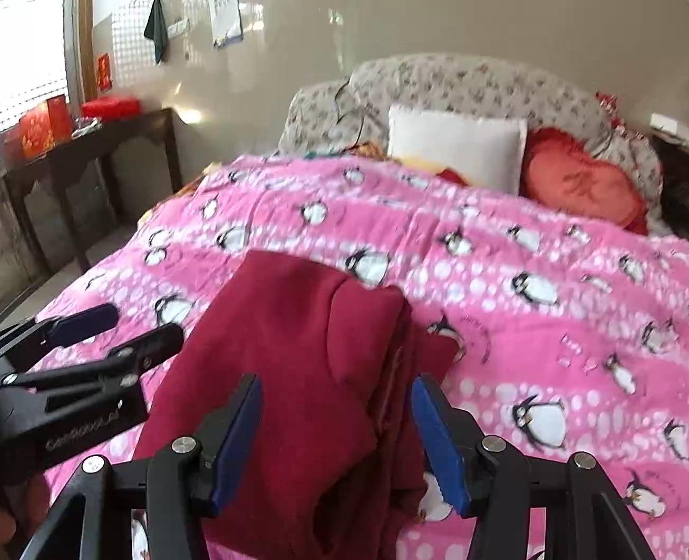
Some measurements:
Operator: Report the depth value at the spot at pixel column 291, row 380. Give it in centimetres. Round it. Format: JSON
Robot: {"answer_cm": 19}
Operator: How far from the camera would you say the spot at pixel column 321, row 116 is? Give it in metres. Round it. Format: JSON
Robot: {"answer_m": 0.99}
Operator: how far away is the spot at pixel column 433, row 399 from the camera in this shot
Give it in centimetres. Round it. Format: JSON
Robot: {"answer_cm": 10}
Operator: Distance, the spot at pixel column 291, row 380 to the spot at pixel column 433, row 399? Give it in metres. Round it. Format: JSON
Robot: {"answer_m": 0.12}
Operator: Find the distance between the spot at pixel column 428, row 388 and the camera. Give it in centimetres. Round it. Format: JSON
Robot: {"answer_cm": 10}
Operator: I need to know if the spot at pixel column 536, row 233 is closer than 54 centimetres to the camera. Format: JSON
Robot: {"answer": true}
